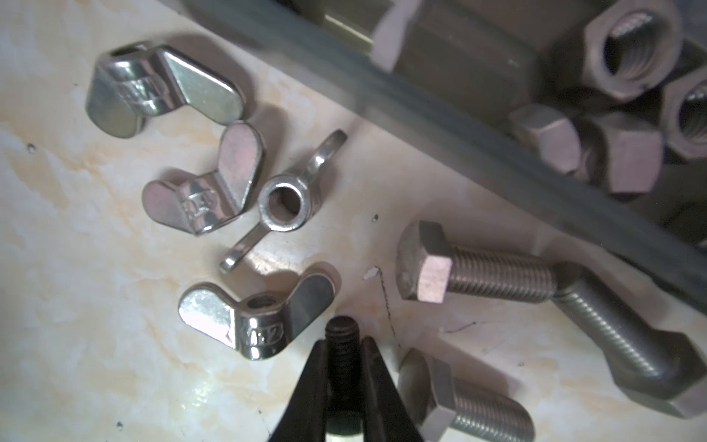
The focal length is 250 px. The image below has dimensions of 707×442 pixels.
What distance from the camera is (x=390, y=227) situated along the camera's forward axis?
0.313 feet

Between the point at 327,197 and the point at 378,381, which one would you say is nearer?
the point at 378,381

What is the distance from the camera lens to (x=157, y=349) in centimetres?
11.2

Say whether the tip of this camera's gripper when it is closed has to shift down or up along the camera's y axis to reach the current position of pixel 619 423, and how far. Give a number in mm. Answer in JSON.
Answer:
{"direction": "down", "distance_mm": 32}

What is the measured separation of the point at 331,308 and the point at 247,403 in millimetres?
61

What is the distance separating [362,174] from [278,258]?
0.046 metres

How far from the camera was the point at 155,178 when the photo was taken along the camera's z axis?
0.097 m

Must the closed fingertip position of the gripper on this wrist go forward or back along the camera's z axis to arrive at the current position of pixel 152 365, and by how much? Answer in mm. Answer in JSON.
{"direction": "forward", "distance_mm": 19}

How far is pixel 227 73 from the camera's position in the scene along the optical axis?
3.45 inches

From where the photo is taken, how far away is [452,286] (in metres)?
0.080

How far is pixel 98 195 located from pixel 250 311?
77mm

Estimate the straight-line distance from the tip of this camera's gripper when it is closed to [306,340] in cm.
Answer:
2.1

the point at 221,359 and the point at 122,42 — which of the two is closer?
the point at 122,42

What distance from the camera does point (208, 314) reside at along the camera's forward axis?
91 millimetres

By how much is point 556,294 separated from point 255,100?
12.3cm

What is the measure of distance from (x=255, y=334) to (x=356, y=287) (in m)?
0.041

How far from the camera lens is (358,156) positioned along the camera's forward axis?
91 mm

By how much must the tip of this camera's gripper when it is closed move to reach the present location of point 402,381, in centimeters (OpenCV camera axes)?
(2.2, 1.2, 0.5)

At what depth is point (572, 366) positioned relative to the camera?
0.102m

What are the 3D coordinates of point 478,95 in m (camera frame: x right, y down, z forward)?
(0.044, -0.038, 0.083)

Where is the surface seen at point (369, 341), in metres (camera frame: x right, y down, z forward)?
(0.008, 0.043, 0.091)

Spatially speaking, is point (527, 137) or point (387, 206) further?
point (387, 206)

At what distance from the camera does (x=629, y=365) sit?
8.4cm

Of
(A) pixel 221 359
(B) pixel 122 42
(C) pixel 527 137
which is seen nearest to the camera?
(C) pixel 527 137

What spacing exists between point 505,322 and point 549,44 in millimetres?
94

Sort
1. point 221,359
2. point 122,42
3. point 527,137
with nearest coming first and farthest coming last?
point 527,137 < point 122,42 < point 221,359

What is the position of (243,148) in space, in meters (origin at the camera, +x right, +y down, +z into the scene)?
(-0.033, -0.020, 0.079)
